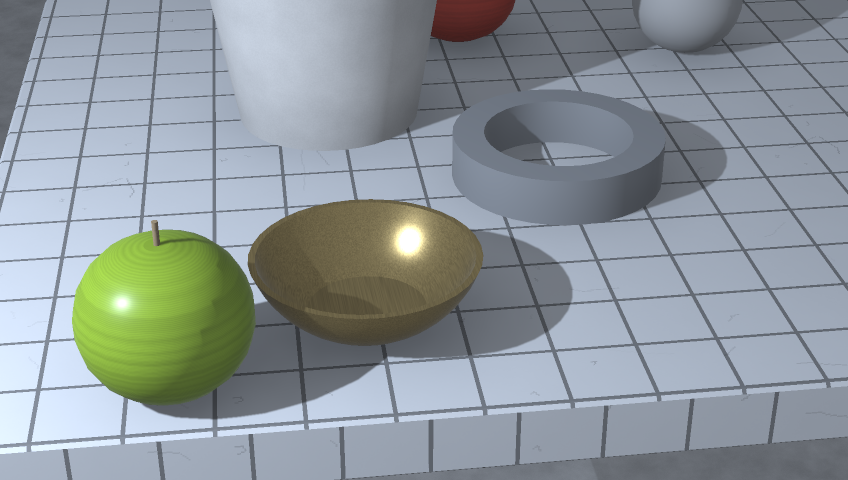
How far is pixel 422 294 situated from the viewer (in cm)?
63.0

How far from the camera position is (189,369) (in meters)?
0.54

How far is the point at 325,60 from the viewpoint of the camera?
0.73 meters

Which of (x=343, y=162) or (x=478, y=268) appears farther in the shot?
(x=343, y=162)

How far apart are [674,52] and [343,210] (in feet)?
1.05

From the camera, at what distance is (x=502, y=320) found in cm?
62.0

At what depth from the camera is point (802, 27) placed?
917mm

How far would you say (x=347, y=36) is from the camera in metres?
0.72

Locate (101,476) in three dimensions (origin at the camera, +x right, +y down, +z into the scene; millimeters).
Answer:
(-125, 92, 555)

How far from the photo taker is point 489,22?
34.29 inches

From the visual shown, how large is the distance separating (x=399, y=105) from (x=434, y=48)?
13.0 cm

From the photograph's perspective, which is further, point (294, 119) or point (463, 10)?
point (463, 10)

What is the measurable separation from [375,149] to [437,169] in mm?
41

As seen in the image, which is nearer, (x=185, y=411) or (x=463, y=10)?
(x=185, y=411)

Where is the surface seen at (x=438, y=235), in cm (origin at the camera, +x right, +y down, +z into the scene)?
(0.6, -0.2, 63.8)

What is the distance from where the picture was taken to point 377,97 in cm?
75.2

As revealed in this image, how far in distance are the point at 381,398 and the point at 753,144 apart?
30.1cm

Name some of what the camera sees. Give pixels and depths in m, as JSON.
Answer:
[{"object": "bowl", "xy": [365, 269], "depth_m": 0.646}]
